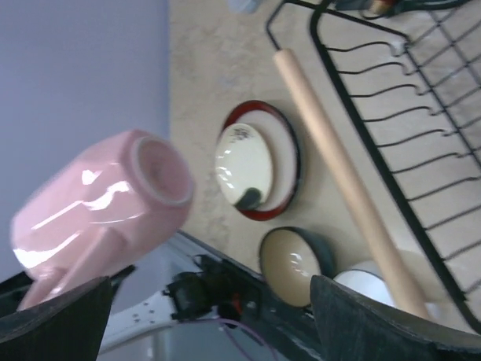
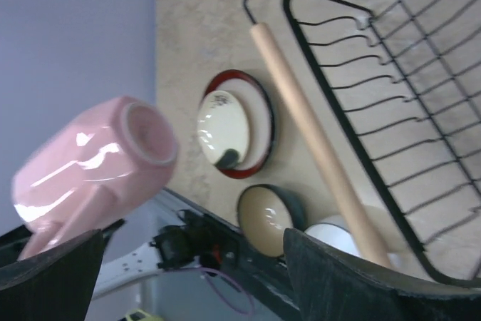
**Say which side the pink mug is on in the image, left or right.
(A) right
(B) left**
B

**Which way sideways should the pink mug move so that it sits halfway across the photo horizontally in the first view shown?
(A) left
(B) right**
B

